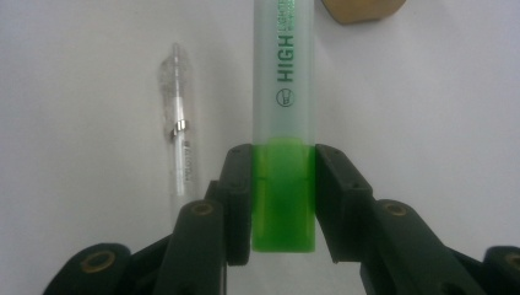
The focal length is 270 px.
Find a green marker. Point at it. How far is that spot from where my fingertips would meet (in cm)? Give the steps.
Where the fingertips would meet: at (280, 163), depth ≈ 11.2 cm
Green marker: at (283, 16), depth ≈ 8.4 cm
Forward = object depth − fingertip depth = 8.4 − 11.2 = -2.8 cm
Right of the fingertips ≈ -0.1 cm
Down from the fingertips ≈ -4.8 cm
Straight-line distance = √(forward² + right² + down²) = √((-2.8)² + (-0.1)² + (-4.8)²) = 5.6 cm
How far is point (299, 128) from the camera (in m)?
0.08
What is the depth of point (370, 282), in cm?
6.3
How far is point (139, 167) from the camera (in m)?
0.15
